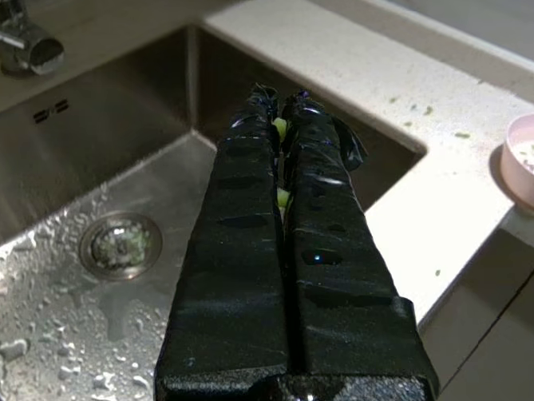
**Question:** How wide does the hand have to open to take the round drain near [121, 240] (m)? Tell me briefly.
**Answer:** roughly 0.114 m

